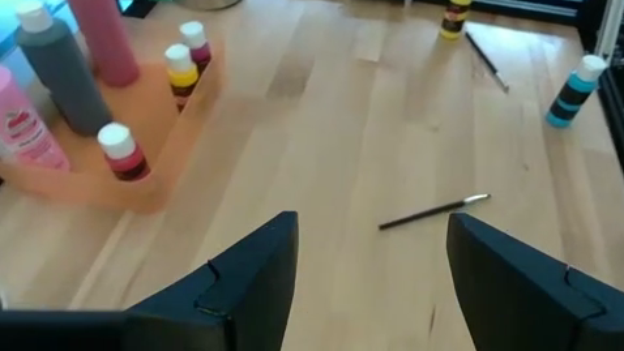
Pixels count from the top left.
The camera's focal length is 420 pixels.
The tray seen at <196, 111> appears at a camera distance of 501 millimeters.
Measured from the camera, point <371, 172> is 501 millimeters away.
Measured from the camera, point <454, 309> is 404 millimeters away.
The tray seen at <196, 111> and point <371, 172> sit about 219 millimeters from each other.
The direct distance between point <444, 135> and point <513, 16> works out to 339 millimeters.
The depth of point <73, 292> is 410 millimeters.
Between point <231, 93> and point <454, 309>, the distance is 386 millimeters.
